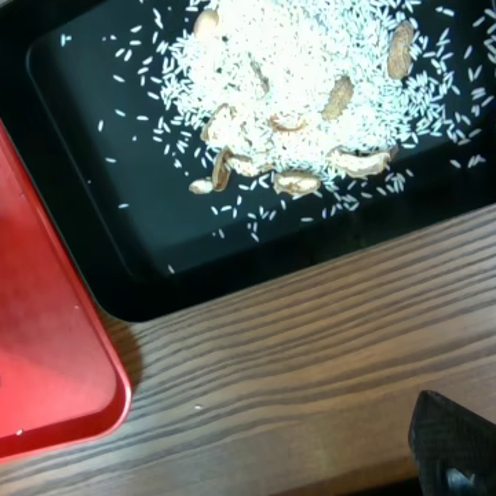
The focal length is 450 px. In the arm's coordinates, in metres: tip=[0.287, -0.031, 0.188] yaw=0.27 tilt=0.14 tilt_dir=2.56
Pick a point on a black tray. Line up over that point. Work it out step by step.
Black tray: pixel (159, 266)
Going straight down, the gripper lands at: (226, 203)
Error right in the image: about -0.044 m
Error up in the image: about -0.045 m
Image right, in the arm's axes = (cos(yaw), sin(yaw)) = (cos(0.27), sin(0.27)) = (0.964, 0.267)
Image up, in the arm's axes = (-sin(yaw), cos(yaw)) = (-0.267, 0.964)
Move = error right * image right + error up * image up = -0.044 * (0.964, 0.267) + (-0.045) * (-0.267, 0.964) = (-0.030, -0.055) m
Target = tip + move = (0.287, -0.031) + (-0.030, -0.055) = (0.257, -0.086) m
Length of the move = sqrt((-0.030)^2 + (-0.055)^2) = 0.063 m
Lined up before moving (within 0.02 m)? 0.063 >= 0.02, so no
